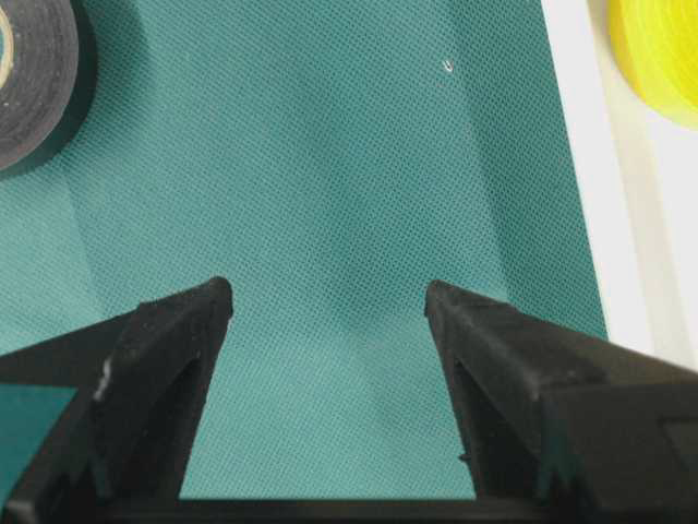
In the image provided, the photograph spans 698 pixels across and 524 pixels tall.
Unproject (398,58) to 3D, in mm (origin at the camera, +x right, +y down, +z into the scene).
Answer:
(16, -63, 210)

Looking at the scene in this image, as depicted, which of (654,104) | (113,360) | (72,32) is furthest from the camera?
(654,104)

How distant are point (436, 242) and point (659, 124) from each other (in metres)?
0.076

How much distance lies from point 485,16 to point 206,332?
5.25 inches

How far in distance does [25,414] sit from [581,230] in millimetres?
178

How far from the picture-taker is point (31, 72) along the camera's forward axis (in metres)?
0.187

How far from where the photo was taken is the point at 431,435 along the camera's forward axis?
0.222 meters

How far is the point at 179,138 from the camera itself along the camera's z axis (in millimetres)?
208

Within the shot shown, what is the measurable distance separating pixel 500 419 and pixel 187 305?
0.059m

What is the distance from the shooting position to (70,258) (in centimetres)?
20.9

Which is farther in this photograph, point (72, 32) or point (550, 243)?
point (550, 243)

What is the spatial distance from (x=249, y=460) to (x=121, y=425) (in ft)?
0.427

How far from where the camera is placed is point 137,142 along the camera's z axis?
0.207 metres

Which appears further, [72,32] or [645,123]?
[645,123]

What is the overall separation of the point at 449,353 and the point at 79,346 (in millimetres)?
69

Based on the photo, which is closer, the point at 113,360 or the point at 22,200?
the point at 113,360

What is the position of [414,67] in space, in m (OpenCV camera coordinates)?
(0.021, -0.061, 0.210)

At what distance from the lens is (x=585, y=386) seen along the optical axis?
0.089 meters

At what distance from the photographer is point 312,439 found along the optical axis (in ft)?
0.721

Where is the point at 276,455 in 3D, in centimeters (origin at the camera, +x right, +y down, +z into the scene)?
(-2.1, 5.7, 21.9)

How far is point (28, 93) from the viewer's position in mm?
188

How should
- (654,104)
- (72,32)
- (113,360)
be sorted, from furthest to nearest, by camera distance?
(654,104)
(72,32)
(113,360)

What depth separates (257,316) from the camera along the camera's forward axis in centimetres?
21.5
